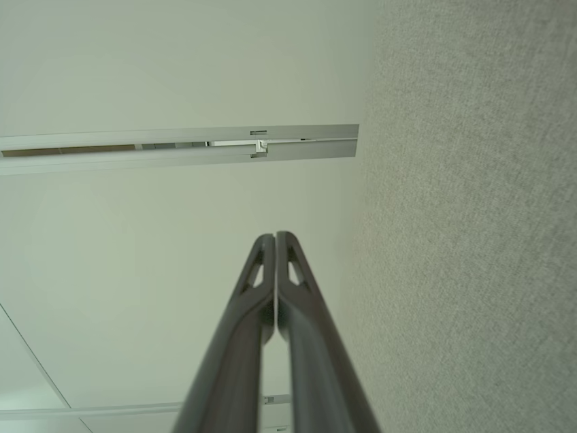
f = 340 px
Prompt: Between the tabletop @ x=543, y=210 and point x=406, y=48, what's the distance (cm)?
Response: About 17.6 cm

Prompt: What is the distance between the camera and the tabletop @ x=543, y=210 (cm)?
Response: About 15.6 cm

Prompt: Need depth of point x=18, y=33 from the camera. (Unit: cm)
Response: About 56.6 cm

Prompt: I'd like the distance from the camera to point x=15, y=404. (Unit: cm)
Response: About 115.4 cm

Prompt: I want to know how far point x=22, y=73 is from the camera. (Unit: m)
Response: About 0.602 m

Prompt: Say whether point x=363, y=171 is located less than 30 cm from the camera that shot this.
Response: No

